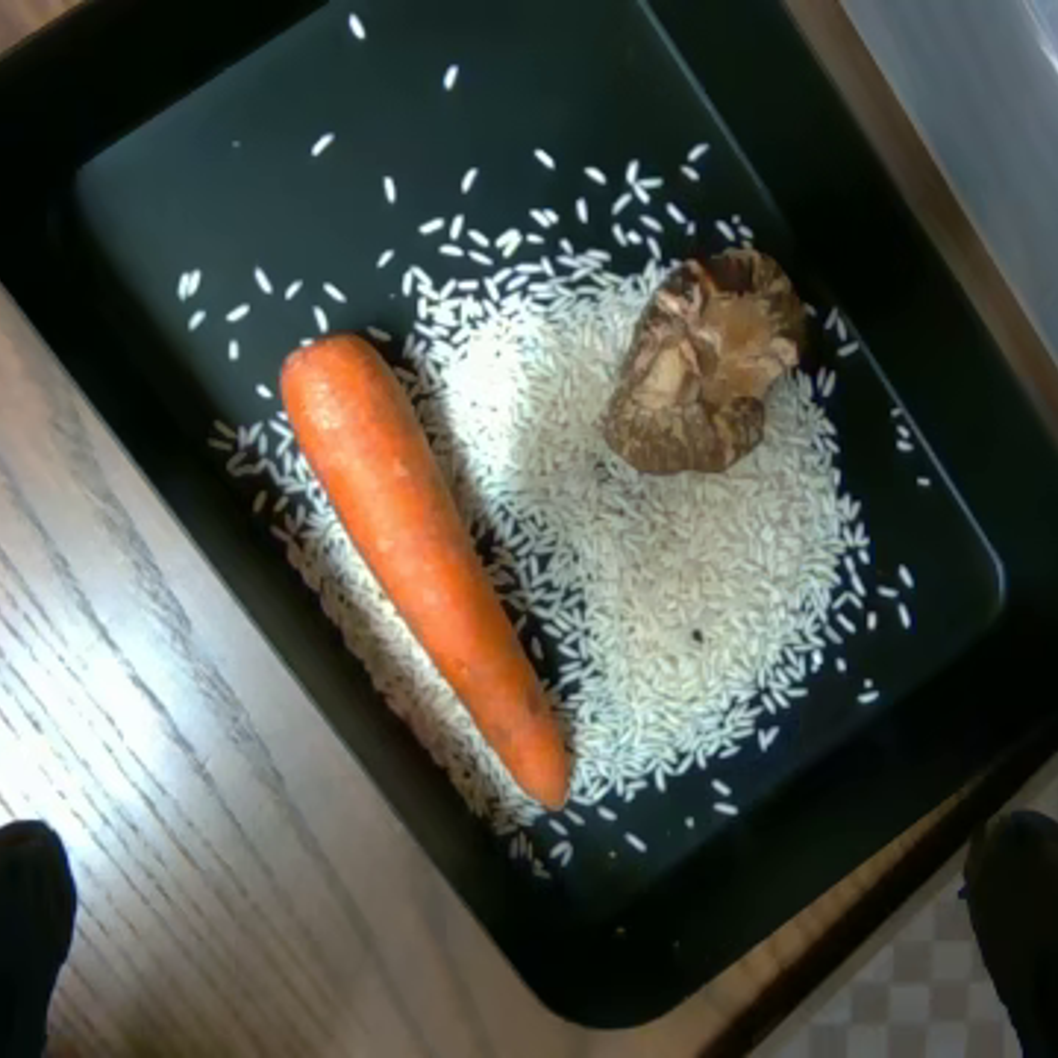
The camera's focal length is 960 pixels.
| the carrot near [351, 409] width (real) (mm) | 23 |
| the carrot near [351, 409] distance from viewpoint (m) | 0.225 |
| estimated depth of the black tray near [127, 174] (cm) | 24.5 |
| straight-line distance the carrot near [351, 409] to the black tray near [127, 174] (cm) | 9.0 |
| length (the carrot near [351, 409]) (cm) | 13.1 |
